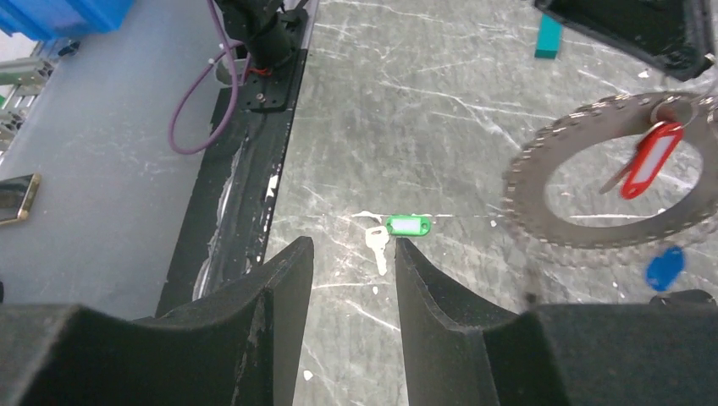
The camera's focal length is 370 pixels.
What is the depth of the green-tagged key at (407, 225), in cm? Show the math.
Real span ~ 4.8 cm
Endpoints: (386, 225), (430, 225)
Span in pixels = 430 - 386 = 44 px
Depth = focal length * real span / span in pixels = 370 * 4.8 / 44 = 40.4 cm
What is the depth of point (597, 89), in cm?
43.0
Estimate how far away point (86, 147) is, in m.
0.56
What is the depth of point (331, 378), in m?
0.36
